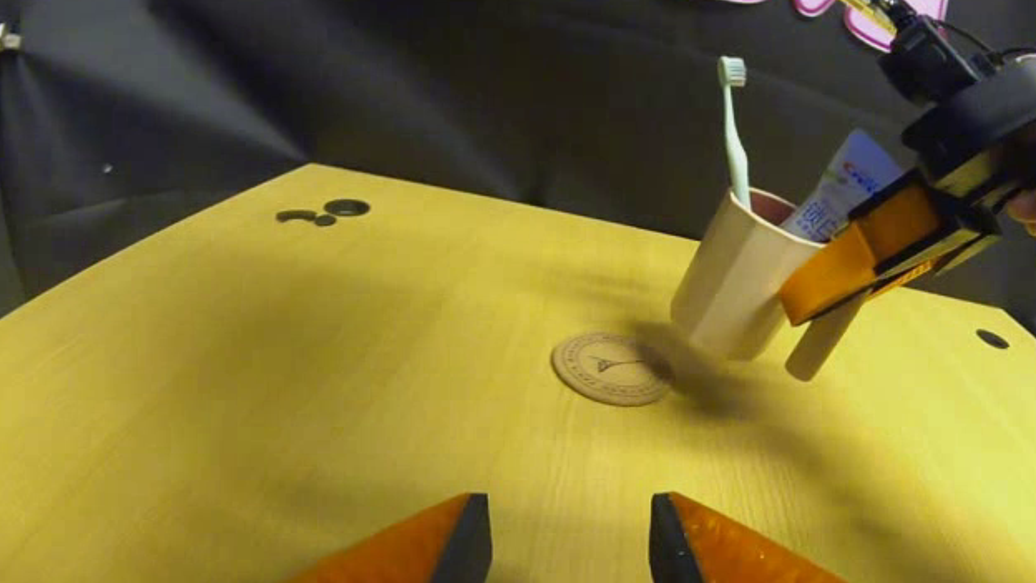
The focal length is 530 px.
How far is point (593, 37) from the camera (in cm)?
52.2
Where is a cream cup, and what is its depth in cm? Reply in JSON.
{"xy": [734, 279], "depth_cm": 31.7}
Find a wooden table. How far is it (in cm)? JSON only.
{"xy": [268, 371], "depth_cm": 28.7}
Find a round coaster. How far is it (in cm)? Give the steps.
Location: (610, 367)
Endpoints: (551, 354), (670, 383)
Span in the image = √((670 − 551)² + (383 − 354)²) = 122 px
Real span ≈ 9.1 cm
Distance = focal length × real span ÷ span in the image = 530 × 9.1 ÷ 122 = 39.5 cm
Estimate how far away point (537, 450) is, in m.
0.29
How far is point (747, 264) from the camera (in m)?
0.31
